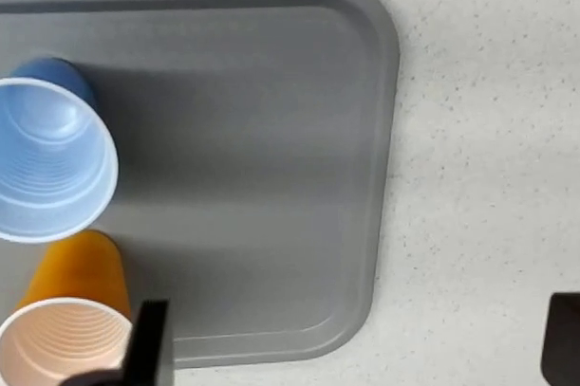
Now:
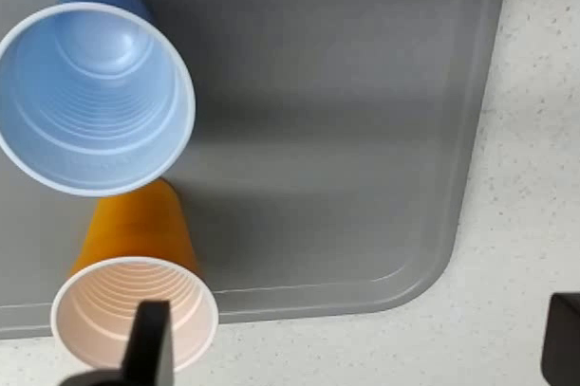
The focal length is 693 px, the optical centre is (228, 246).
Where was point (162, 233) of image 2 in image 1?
[100, 280]
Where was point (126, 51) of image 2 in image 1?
[70, 121]
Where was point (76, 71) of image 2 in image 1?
[24, 137]
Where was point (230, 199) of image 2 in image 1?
[167, 253]
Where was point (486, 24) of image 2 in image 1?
[384, 100]
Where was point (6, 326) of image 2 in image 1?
out of view
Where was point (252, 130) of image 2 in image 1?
[184, 191]
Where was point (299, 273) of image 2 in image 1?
[233, 323]
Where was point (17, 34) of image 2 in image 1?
out of view
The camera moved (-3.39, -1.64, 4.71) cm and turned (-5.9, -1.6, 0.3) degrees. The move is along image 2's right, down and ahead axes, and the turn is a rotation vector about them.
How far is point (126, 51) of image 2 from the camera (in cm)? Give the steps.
Same point in image 1: (70, 121)
Lens distortion: small
Corrected for the turn = (70, 121) rotated by (5.9, 1.6, -0.3) degrees = (86, 47)
Shift in x = 86 - 126 = -40 px
Pixels from centre = 86 - 228 = -142 px
Depth = (focal length × move right - pixels from centre × move ahead) / shift = (693 × (-3.39) - (-142) × 4.71) / (-40) = (-2349.27 - (-668.82)) / (-40) = -1680.45 / (-40) = 42.0 cm
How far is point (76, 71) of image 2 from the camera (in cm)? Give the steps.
Same point in image 1: (24, 137)
Lens distortion: small
Corrected for the turn = (24, 137) rotated by (5.9, 1.6, -0.3) degrees = (40, 65)
Shift in x = 40 - 76 = -36 px
Pixels from centre = 40 - 228 = -188 px
Depth = (focal length × move right - pixels from centre × move ahead) / shift = (693 × (-3.39) - (-188) × 4.71) / (-36) = (-2349.27 - (-885.48)) / (-36) = -1463.79 / (-36) = 40.7 cm
